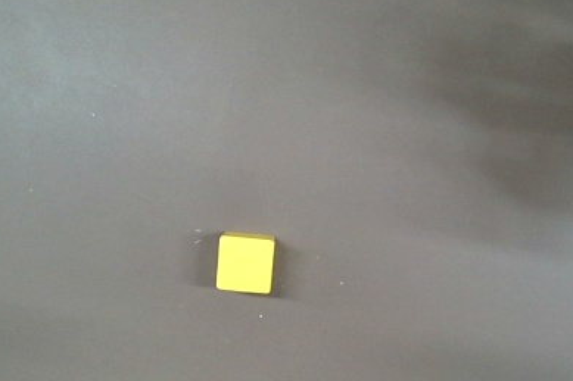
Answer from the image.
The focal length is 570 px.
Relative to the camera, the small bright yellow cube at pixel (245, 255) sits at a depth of 51.6 cm.
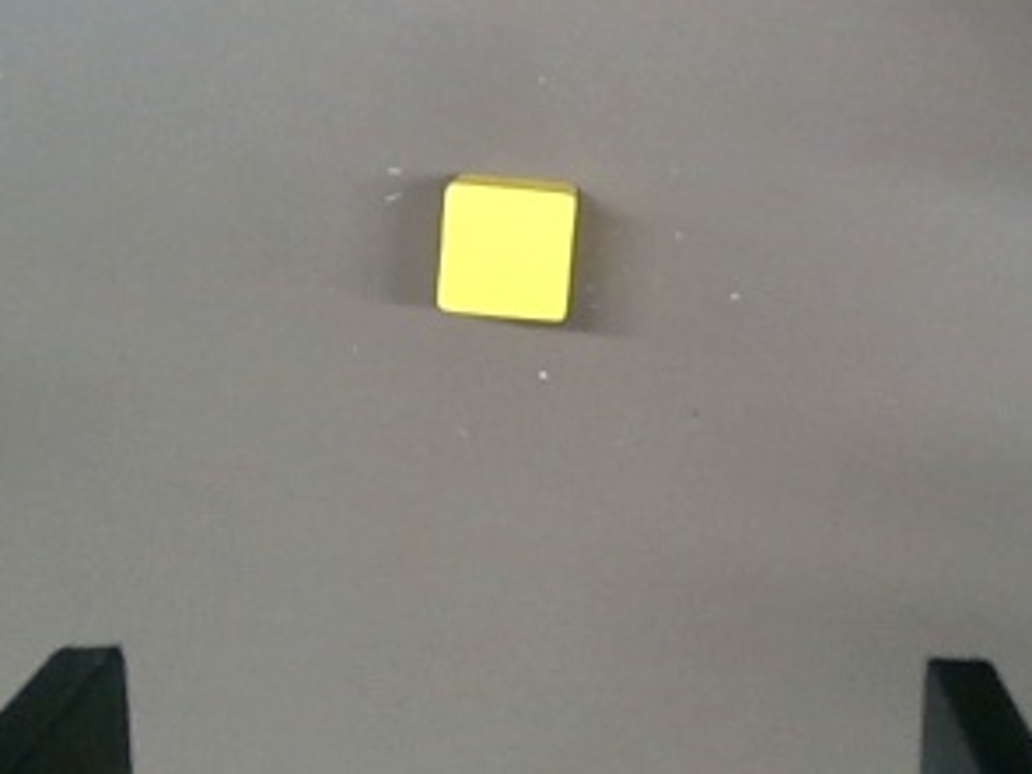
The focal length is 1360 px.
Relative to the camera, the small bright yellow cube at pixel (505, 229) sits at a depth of 51.6 cm.
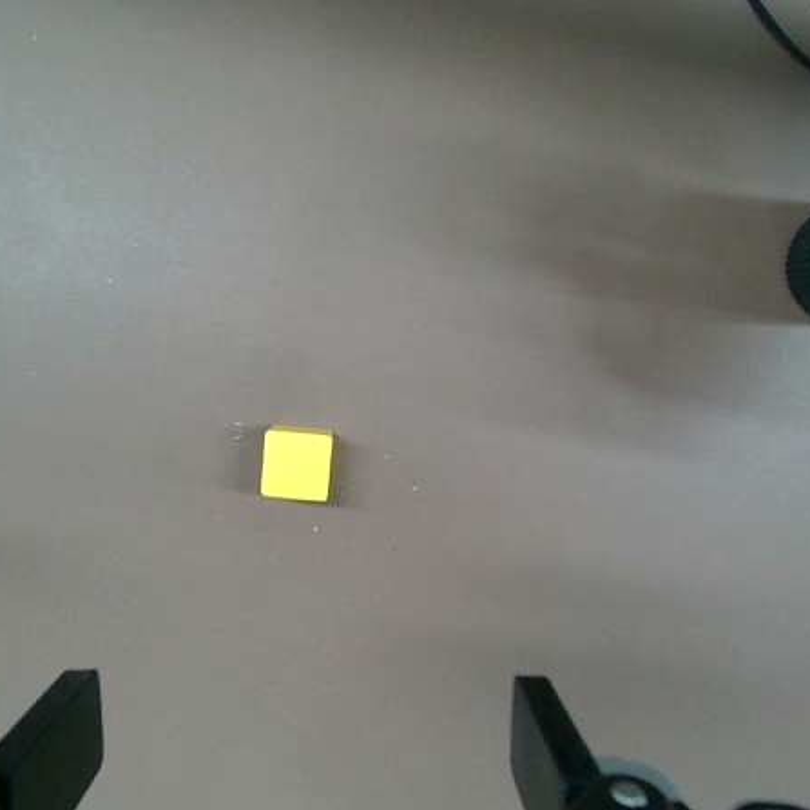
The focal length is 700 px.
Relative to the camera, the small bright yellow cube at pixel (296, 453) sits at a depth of 51.6 cm.
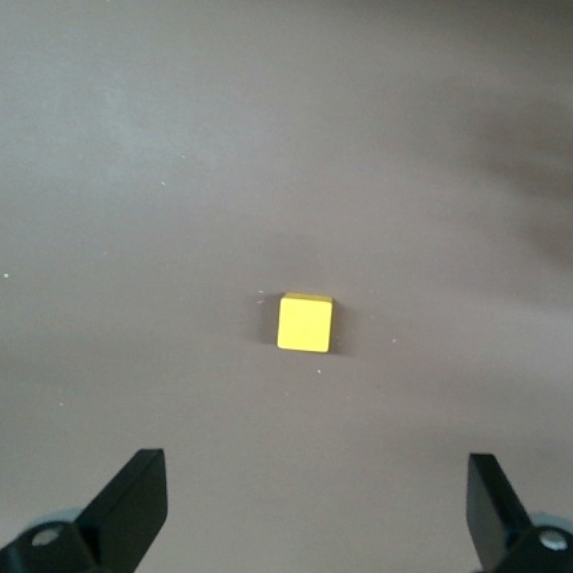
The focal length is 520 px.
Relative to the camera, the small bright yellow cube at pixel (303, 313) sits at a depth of 49.8 cm.
